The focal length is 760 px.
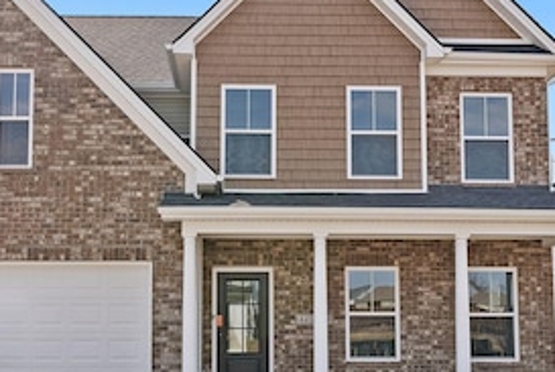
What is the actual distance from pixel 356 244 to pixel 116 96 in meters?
4.87

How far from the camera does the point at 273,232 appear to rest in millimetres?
12077

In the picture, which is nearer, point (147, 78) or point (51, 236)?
point (51, 236)

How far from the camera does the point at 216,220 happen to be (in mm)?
11884

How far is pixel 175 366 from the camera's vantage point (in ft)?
39.6

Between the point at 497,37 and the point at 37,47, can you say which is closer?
the point at 37,47

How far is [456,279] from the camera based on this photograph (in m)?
12.4

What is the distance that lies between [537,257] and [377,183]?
3.24 m

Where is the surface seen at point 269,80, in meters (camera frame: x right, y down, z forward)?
(-0.16, -1.88, 13.85)

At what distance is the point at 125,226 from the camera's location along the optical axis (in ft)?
40.5

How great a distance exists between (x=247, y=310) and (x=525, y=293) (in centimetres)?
501

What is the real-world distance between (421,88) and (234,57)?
340 centimetres

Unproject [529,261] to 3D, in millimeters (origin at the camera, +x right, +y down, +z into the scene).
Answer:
(4548, 1377, 13937)

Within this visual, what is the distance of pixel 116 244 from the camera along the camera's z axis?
40.3ft

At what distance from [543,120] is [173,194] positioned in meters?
7.04

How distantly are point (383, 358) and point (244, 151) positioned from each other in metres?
4.41

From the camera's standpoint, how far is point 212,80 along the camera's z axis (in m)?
13.8

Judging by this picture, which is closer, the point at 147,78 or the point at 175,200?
the point at 175,200

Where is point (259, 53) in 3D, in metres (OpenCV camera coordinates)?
(-0.34, -2.36, 13.91)

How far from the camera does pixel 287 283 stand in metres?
13.3

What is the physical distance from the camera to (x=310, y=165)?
44.8ft
